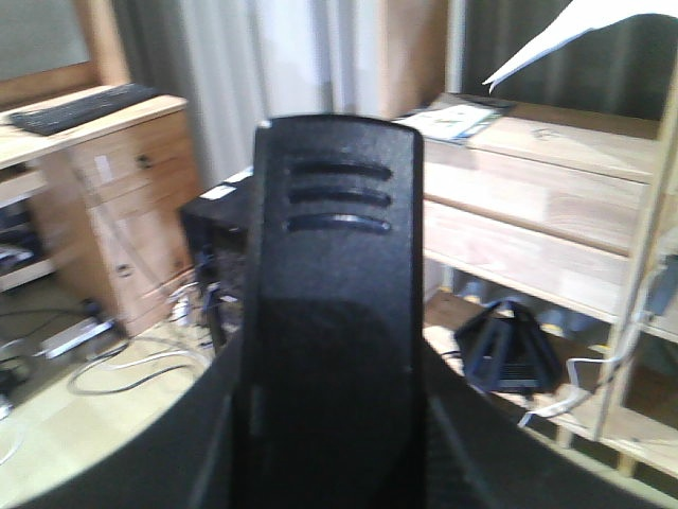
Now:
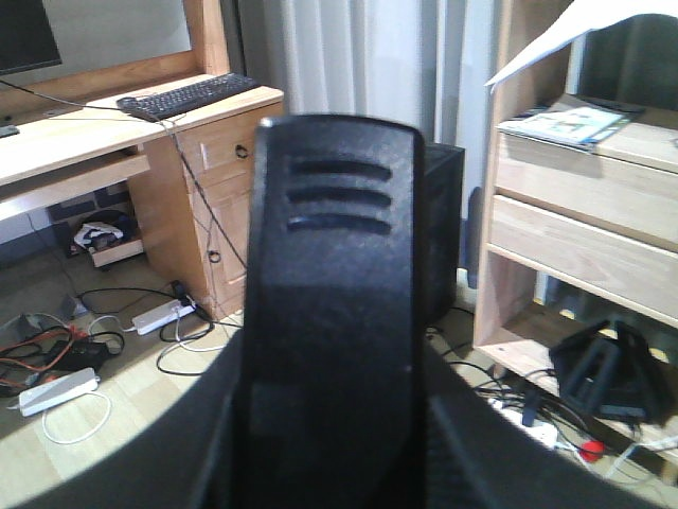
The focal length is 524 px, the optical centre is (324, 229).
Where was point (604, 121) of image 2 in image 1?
[477, 117]
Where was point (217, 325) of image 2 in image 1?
[134, 340]
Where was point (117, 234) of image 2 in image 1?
[22, 256]
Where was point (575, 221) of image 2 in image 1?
[458, 210]
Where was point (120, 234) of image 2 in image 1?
[26, 255]
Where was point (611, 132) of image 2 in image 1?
[483, 126]
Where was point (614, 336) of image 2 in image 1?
[512, 315]
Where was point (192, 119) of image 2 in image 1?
[87, 131]
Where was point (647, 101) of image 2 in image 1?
[519, 95]
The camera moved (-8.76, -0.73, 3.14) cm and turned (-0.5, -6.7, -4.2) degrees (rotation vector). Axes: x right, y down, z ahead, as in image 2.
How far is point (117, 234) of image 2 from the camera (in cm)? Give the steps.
In image 1: (22, 256)
Lens distortion: small
Without the rotation = (22, 256) rotated by (0.5, 6.7, 4.2) degrees = (98, 231)
Disparity in x = 98 - 117 = -19 px
Pixels from centre = 98 - 324 = -226 px
Depth = (focal length * move right - pixels from centre * move ahead) / disparity = (524 * (-8.76) - (-226) * 3.14) / (-19) = (-4590.24 - (-709.64)) / (-19) = -3880.6 / (-19) = 204.2 cm
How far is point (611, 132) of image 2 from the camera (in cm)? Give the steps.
In image 1: (483, 126)
Lens distortion: small
Without the rotation = (483, 126) rotated by (0.5, 6.7, 4.2) degrees = (561, 131)
Disparity in x = 561 - 611 = -50 px
Pixels from centre = 561 - 324 = 237 px
Depth = (focal length * move right - pixels from centre * move ahead) / disparity = (524 * (-8.76) - 237 * 3.14) / (-50) = (-4590.24 - 744.18) / (-50) = -5334.42 / (-50) = 106.7 cm
